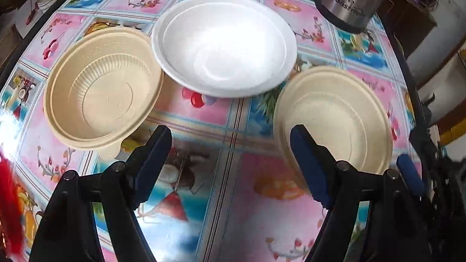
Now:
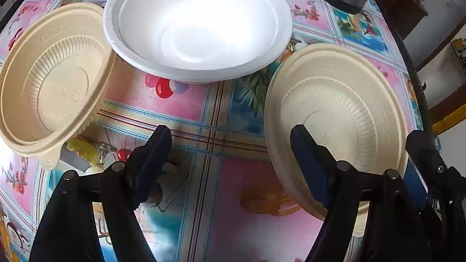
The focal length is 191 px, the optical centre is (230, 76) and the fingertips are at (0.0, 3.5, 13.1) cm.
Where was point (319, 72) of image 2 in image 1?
[320, 89]
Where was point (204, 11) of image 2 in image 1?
[229, 38]
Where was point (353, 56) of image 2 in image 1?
[349, 77]
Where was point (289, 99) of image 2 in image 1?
[295, 109]
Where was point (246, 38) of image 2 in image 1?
[261, 62]
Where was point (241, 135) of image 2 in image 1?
[256, 136]
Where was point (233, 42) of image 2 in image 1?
[251, 65]
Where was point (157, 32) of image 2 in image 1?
[192, 55]
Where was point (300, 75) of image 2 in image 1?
[303, 91]
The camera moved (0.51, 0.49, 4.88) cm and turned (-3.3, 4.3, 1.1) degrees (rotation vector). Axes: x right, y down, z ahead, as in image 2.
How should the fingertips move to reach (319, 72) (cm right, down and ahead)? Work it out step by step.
In image 1: (320, 89)
Lens distortion: too large to triangulate
Estimated depth ≈ 16.0 cm
Right of the camera ≈ 8.1 cm
Down from the camera ≈ -0.3 cm
Offset = (right, down, depth) - fingertips = (8.1, -0.3, 16.0) - (0.0, 3.5, 13.1) = (8.1, -3.8, 2.9) cm
Between the fingers? no
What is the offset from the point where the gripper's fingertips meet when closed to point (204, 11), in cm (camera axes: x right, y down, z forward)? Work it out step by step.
In image 1: (229, 38)
Lens distortion: too large to triangulate
Estimated depth ≈ 19.1 cm
Right of the camera ≈ -2.7 cm
Down from the camera ≈ -6.8 cm
Offset = (right, down, depth) - fingertips = (-2.7, -6.8, 19.1) - (0.0, 3.5, 13.1) = (-2.7, -10.3, 6.0) cm
Between the fingers? no
